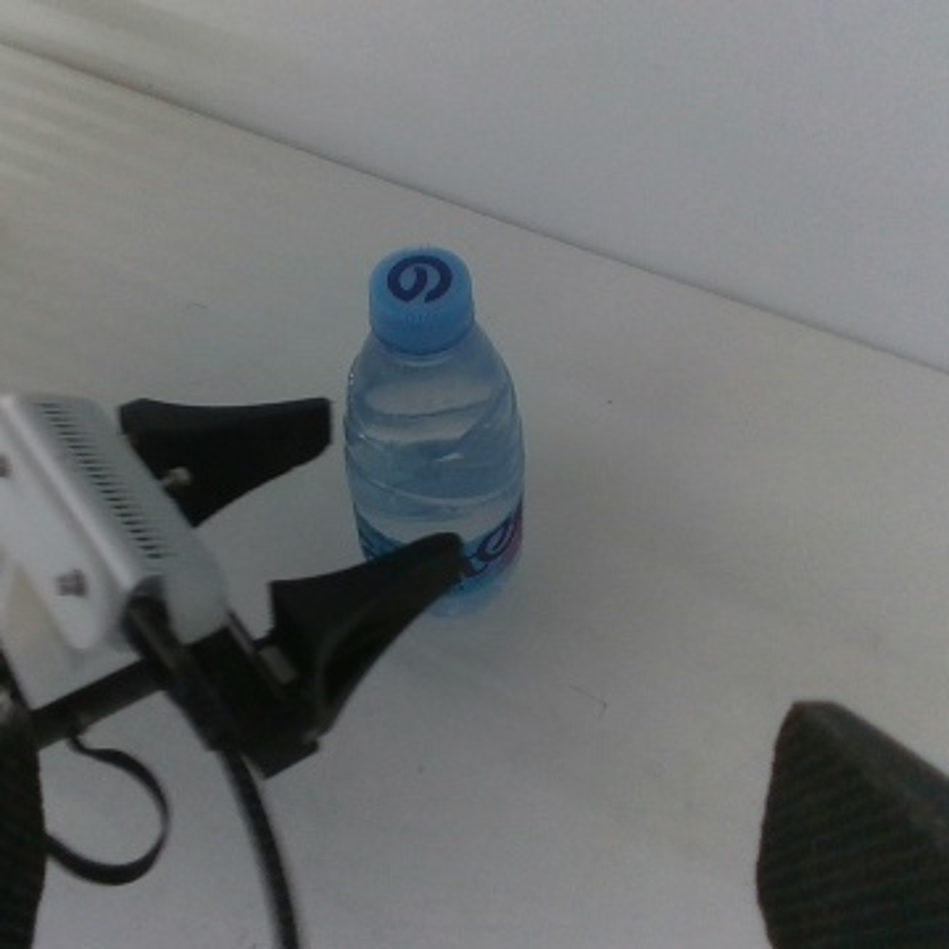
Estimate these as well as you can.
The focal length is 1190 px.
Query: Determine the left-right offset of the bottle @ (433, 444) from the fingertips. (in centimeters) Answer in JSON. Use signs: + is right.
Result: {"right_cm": 2.4}
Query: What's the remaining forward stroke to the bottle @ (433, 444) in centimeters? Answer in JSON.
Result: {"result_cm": 25.9}
